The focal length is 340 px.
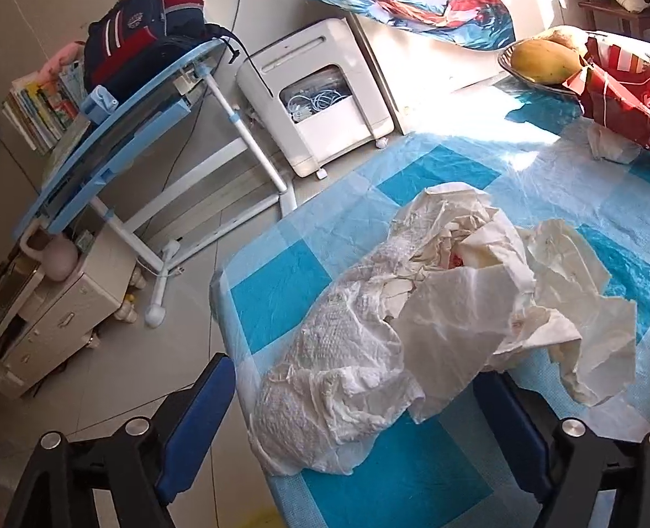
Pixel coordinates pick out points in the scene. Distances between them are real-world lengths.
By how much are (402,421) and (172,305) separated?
115.1 cm

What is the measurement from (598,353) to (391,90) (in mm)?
1067

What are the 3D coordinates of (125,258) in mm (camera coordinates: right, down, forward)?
(-809, -24, 1207)

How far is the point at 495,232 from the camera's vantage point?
9.8 cm

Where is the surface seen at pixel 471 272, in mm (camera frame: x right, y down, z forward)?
(41, 2, 90)

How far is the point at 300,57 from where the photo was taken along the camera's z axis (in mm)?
848

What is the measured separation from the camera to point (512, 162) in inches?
7.03

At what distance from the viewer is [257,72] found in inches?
32.92

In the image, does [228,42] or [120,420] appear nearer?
[228,42]

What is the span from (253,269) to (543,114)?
9.29 inches

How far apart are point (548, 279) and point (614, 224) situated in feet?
0.25

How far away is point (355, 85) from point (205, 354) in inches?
35.14

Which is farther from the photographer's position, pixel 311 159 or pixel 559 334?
pixel 311 159

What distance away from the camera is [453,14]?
29.62 inches

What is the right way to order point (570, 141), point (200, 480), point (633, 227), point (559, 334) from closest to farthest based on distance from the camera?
1. point (559, 334)
2. point (633, 227)
3. point (570, 141)
4. point (200, 480)

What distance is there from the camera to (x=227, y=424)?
2.253ft

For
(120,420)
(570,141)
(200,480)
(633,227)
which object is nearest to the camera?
(633,227)

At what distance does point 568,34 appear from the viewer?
0.19 meters

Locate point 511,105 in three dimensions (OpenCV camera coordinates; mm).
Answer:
(143, -125, 216)

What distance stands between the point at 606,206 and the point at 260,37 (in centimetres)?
120.2

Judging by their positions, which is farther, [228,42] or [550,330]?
[228,42]

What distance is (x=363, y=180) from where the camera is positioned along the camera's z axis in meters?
0.23

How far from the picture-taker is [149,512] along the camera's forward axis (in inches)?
1.78
